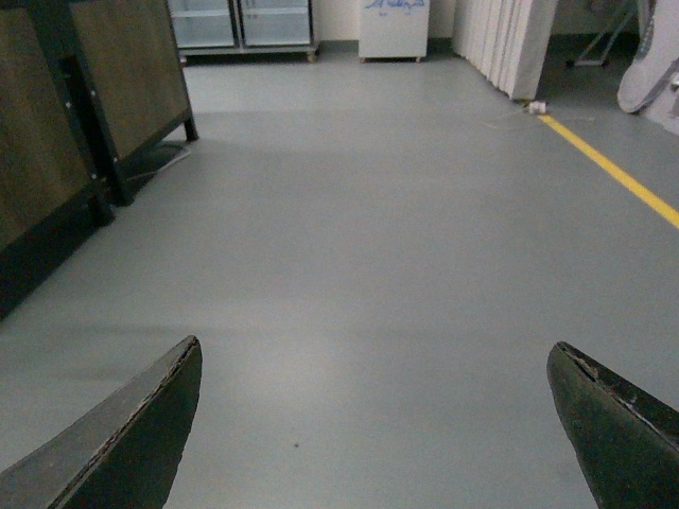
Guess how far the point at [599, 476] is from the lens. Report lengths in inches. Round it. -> Approximately 3 in
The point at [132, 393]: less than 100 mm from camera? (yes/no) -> Yes
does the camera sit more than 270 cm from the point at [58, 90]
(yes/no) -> No
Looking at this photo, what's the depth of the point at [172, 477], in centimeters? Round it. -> Approximately 9 cm
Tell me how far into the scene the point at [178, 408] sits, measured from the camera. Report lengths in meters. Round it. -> Approximately 0.09 m
